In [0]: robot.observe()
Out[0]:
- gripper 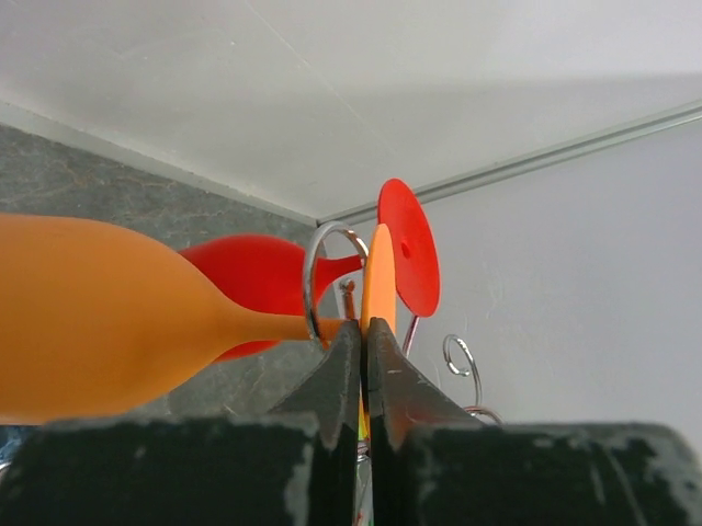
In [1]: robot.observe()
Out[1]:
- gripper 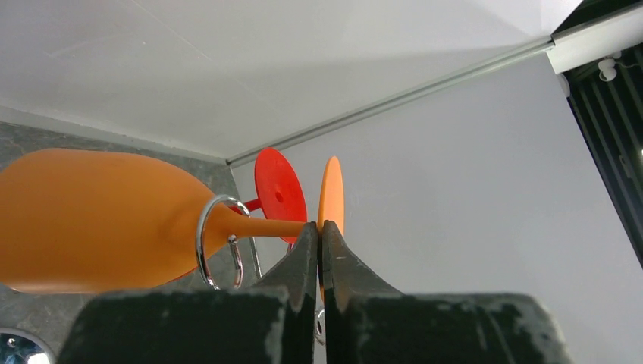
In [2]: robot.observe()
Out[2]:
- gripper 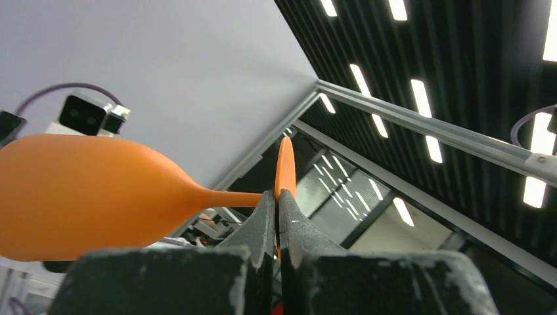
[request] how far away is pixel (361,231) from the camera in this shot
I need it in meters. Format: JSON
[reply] {"result_m": 4.139}
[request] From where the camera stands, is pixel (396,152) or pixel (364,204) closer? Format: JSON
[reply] {"result": "pixel (396,152)"}
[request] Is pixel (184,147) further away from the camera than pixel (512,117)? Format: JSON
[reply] {"result": false}
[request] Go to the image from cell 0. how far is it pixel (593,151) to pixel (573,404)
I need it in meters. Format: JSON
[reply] {"result_m": 0.466}
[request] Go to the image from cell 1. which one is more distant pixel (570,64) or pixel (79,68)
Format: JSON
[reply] {"result": "pixel (570,64)"}
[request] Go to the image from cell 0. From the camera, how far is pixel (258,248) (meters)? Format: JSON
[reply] {"result_m": 0.287}
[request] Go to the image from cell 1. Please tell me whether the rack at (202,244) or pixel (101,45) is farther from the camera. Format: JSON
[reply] {"result": "pixel (101,45)"}
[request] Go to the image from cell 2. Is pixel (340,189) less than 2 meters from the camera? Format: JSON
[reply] {"result": false}
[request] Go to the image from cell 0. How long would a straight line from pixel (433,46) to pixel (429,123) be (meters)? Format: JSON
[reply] {"result_m": 0.179}
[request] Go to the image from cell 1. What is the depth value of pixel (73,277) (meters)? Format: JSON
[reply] {"result_m": 0.125}
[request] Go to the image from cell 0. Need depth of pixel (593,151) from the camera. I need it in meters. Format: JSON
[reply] {"result_m": 0.852}
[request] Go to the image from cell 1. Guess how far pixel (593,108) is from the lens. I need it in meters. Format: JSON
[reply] {"result_m": 2.309}
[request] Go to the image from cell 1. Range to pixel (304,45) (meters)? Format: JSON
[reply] {"result_m": 0.527}
